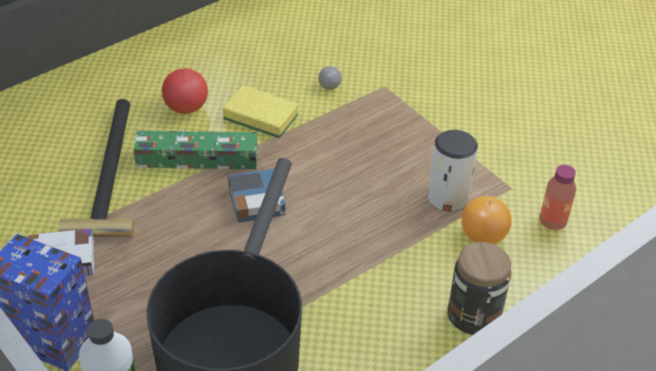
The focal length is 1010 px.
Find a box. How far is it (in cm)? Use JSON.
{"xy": [251, 194], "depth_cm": 157.4}
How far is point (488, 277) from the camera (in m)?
1.344
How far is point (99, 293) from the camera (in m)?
1.459
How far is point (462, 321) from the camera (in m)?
1.405
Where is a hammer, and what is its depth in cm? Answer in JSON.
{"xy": [106, 185], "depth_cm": 158.6}
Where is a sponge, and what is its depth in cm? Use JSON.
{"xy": [261, 111], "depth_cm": 172.3}
